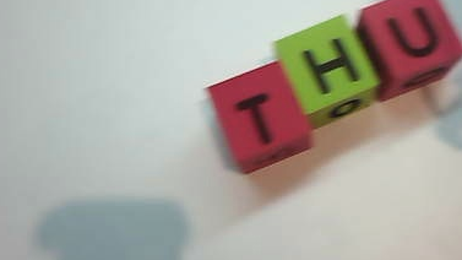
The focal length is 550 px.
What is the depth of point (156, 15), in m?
0.409
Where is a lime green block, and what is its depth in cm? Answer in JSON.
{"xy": [324, 58], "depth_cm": 34.4}
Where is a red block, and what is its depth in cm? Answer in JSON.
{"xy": [264, 122], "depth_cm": 33.3}
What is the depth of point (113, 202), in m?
0.372
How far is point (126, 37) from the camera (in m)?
0.405
